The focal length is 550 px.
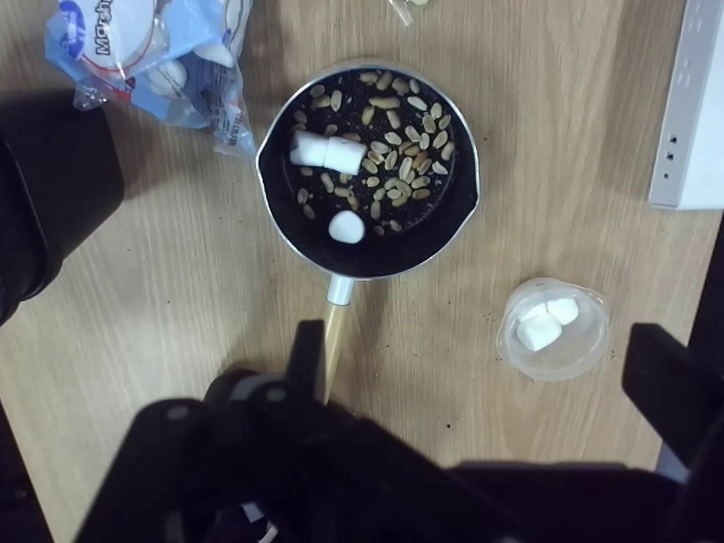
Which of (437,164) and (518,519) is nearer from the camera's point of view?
(518,519)

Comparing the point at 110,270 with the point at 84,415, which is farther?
the point at 84,415

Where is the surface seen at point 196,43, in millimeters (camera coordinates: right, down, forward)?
(-113, -157, 383)

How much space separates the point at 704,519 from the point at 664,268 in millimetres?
516

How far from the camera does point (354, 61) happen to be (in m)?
0.428

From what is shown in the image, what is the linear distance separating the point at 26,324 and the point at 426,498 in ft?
1.971

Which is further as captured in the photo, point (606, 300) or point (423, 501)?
point (606, 300)

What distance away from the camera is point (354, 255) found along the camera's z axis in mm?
477

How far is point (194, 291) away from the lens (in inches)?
21.61

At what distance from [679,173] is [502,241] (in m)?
0.154

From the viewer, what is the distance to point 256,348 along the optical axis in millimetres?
576

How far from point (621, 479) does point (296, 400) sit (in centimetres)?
6.2

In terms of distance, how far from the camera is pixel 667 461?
2.009 feet

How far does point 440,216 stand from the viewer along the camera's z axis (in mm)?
483

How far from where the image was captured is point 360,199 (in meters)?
0.500

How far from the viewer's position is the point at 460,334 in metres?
0.561

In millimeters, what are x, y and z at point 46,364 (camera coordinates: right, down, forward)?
(-330, 98, 588)

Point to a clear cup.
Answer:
[590,354]
